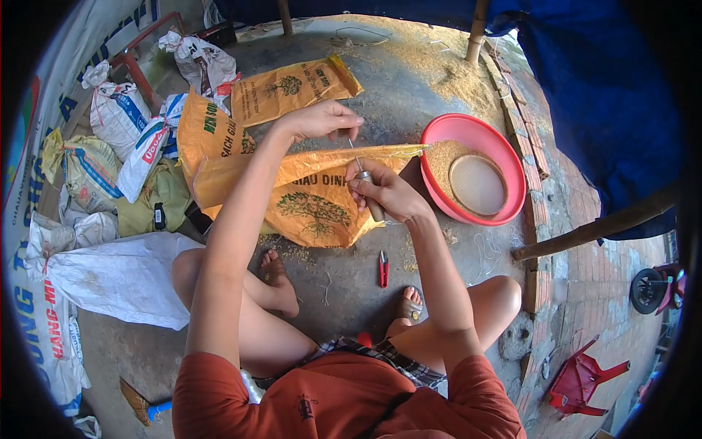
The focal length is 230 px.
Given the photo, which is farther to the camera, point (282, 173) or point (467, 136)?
point (467, 136)

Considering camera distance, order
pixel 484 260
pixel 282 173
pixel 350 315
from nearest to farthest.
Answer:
pixel 282 173
pixel 350 315
pixel 484 260

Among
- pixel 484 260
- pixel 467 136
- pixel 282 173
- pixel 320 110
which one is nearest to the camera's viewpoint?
pixel 320 110

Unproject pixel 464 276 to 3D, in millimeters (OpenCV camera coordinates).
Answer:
(420, 209, 718)

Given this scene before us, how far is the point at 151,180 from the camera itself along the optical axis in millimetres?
665

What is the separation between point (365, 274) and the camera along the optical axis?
71.5cm

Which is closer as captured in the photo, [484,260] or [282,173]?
[282,173]

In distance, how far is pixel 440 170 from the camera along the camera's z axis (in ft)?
2.62

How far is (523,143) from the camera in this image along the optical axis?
33.24 inches

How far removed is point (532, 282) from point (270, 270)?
0.98 m

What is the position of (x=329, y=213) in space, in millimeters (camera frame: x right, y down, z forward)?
(-46, -13, 544)

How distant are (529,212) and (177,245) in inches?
54.97

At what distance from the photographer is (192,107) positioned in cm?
40.6

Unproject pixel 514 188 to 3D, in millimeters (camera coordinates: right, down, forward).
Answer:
(669, -121, 722)

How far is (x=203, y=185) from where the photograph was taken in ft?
1.09

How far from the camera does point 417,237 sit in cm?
32.5

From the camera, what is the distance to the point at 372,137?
0.87m

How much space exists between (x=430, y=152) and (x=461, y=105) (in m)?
0.47

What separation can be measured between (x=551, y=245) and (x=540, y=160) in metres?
0.60

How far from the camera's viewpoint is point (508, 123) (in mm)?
916

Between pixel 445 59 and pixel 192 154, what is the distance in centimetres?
156.8

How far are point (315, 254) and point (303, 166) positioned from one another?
17.63 inches

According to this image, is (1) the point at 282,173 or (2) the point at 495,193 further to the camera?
(2) the point at 495,193
